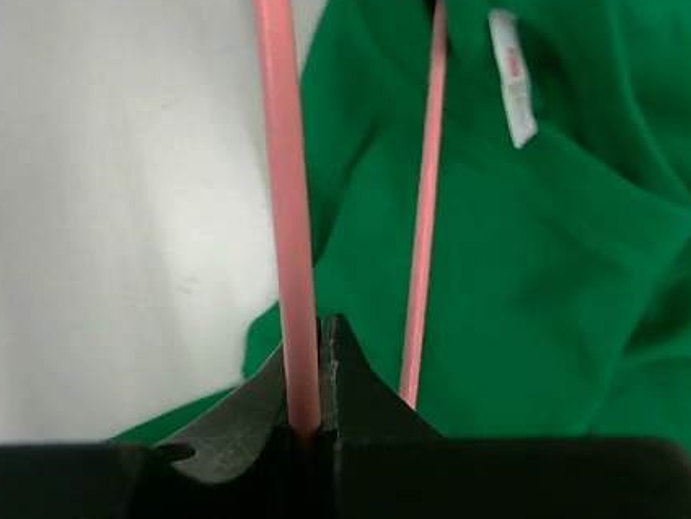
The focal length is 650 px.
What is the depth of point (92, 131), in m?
0.29
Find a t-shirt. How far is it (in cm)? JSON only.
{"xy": [649, 270], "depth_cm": 22.0}
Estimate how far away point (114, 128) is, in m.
0.29
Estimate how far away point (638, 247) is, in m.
0.22
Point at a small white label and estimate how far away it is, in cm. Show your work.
Position in the image: (515, 85)
Edge pixels: (501, 10), (526, 143)
Apparent size = sqrt((526 - 501)^2 + (143 - 10)^2) = 135 px
Physical size: about 4.8 cm
Distance from the camera = focal length * physical size / apparent size = 650 * 4.8 / 135 = 23.1 cm
